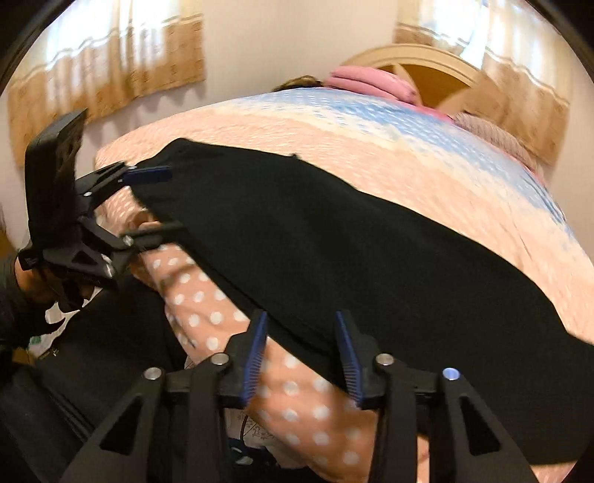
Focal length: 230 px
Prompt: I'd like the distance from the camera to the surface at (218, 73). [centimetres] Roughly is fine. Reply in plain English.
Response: Looks like 132 centimetres.

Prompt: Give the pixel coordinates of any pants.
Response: (334, 238)

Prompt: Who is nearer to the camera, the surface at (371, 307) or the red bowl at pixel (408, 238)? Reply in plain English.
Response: I don't see any red bowl in this image.

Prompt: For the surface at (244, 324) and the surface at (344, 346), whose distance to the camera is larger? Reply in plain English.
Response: The surface at (244, 324) is further.

